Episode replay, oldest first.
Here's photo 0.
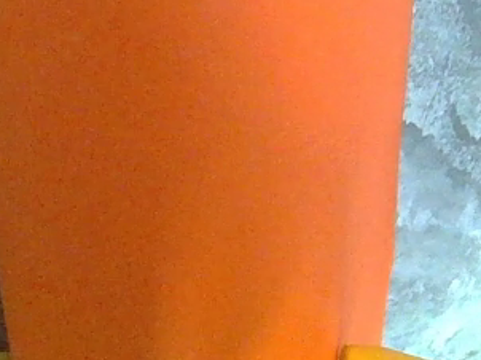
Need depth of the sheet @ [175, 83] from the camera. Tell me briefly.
Looks like 7.6 cm.

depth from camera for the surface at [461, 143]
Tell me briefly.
The surface at [461, 143] sits about 17.3 cm away.

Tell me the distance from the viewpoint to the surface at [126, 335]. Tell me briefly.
Around 8.3 cm.

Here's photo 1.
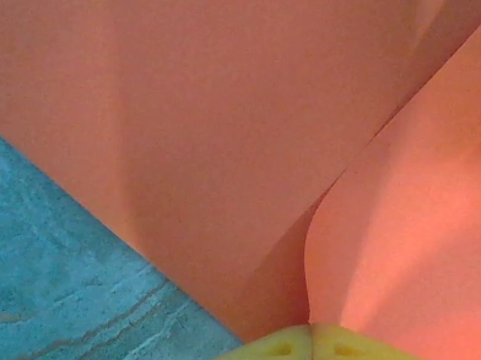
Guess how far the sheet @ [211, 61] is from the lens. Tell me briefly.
9.2 cm or so.

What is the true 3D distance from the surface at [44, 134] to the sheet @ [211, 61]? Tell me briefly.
Somewhere around 3.2 cm.

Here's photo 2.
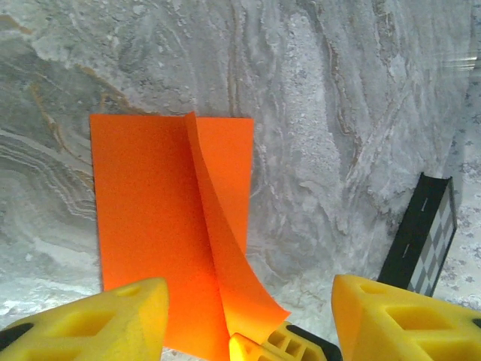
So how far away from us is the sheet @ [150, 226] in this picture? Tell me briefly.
The sheet @ [150, 226] sits about 15.4 cm away.

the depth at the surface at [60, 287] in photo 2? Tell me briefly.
About 13.0 cm.

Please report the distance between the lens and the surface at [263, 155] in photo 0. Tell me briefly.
Looks like 8.7 cm.

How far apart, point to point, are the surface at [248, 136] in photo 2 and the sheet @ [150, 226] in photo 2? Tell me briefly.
8.2 cm or so.

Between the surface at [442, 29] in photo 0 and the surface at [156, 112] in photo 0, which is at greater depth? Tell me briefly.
The surface at [442, 29] in photo 0 lies farther out.

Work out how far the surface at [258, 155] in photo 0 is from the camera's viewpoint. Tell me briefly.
Roughly 8.6 cm from the viewpoint.

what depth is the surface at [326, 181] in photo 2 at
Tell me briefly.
The depth is 27.3 cm.

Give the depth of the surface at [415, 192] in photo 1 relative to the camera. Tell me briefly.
About 10.0 cm.

